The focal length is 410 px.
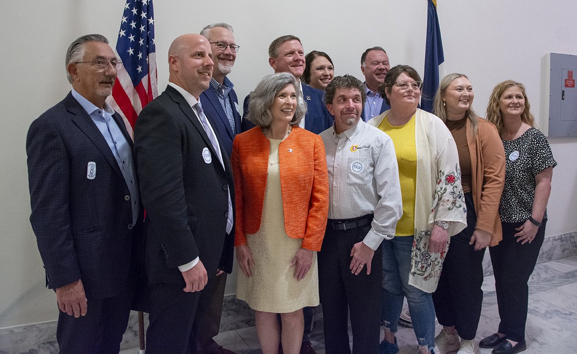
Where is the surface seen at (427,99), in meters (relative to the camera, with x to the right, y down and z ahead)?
(1.24, -0.69, 3.66)

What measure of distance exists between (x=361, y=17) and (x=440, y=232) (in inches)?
87.7

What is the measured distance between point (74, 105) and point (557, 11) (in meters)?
5.28

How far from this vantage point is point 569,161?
495cm

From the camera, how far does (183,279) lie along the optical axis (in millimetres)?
1729

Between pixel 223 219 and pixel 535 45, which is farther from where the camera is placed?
pixel 535 45

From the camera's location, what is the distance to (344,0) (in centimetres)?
361

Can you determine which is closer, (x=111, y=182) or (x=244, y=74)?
(x=111, y=182)

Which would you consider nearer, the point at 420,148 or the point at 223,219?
the point at 223,219

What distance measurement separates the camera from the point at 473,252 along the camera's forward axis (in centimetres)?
257

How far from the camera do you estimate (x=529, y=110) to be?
115 inches

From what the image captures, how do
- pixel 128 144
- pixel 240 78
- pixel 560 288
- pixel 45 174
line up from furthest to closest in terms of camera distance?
pixel 560 288, pixel 240 78, pixel 128 144, pixel 45 174

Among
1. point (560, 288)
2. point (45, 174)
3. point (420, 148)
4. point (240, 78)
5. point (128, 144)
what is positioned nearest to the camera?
point (45, 174)

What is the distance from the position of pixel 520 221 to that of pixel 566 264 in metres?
2.75

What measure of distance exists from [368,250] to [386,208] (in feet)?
0.78

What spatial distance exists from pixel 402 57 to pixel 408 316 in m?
2.34

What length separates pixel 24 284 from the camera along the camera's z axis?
265 centimetres

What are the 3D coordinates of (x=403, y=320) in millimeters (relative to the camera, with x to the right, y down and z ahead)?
(898, 1115, 3217)

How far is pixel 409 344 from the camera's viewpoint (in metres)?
2.90

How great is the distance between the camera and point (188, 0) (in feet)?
9.74

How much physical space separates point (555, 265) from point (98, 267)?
492 centimetres

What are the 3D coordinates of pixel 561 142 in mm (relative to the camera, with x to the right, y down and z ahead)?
(3249, -409, 4914)

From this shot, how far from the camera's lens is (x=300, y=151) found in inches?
84.1
